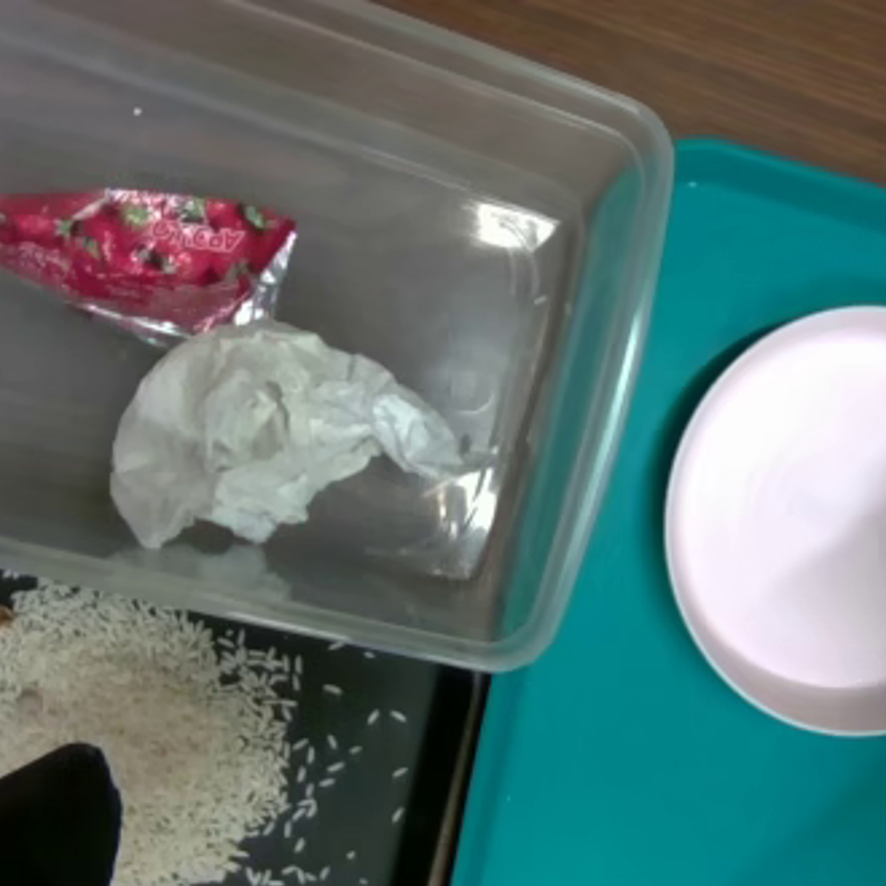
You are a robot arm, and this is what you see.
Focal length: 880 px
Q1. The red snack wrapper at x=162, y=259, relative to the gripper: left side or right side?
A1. left

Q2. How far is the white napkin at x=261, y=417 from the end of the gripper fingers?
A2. approximately 25.7 centimetres

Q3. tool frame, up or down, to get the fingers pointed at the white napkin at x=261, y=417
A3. down

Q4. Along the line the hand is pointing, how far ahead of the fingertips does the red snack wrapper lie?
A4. approximately 25.9 centimetres

